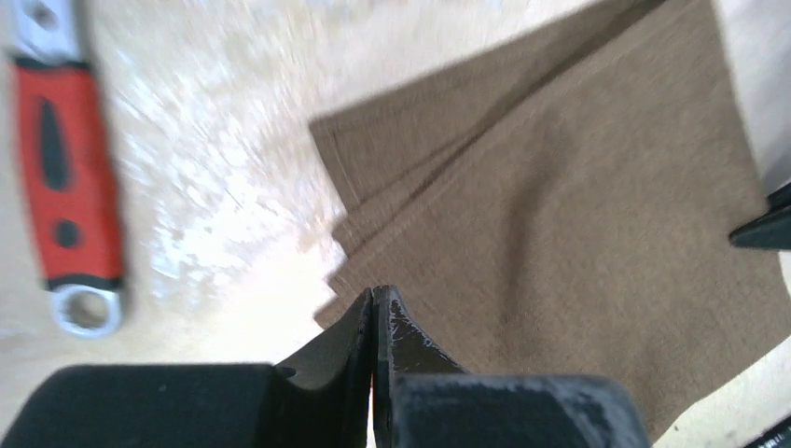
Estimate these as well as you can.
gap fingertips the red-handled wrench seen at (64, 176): 15.6 centimeters
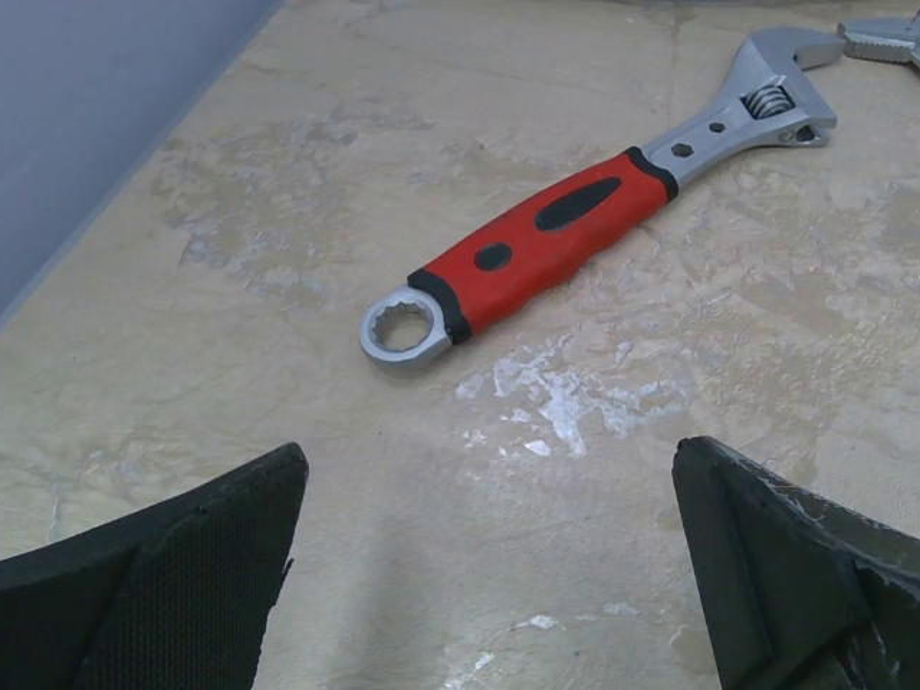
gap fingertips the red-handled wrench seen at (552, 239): 10.2 centimeters
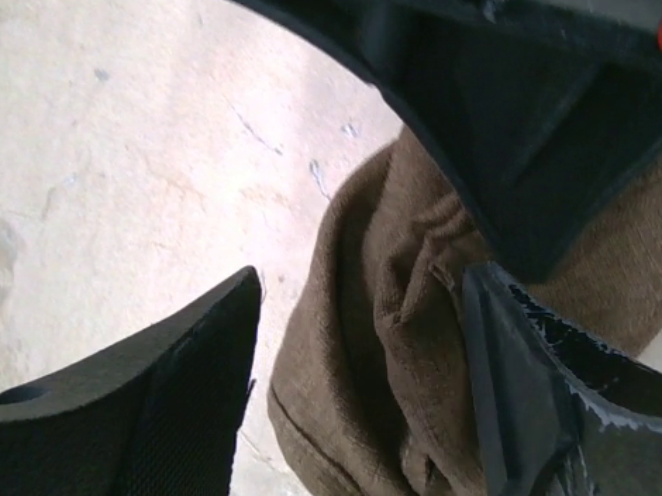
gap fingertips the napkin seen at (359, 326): 4.0 centimeters
